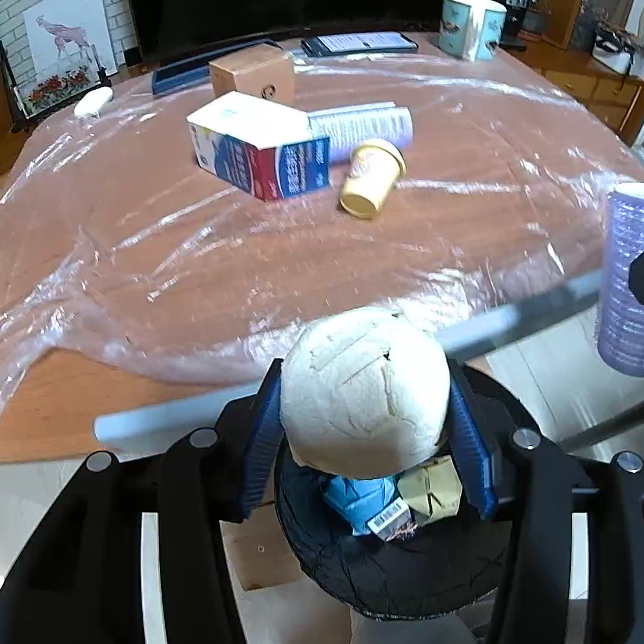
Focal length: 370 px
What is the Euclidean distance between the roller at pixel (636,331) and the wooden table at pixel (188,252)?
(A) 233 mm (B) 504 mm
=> A
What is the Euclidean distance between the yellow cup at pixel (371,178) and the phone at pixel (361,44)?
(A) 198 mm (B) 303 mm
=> B
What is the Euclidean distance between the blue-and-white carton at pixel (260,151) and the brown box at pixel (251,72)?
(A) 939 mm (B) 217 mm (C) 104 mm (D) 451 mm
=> C
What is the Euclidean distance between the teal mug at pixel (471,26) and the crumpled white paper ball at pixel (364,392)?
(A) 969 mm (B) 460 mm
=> B
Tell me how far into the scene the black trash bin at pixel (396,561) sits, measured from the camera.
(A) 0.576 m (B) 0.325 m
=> B
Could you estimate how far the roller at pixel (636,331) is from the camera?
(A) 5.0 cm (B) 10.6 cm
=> B
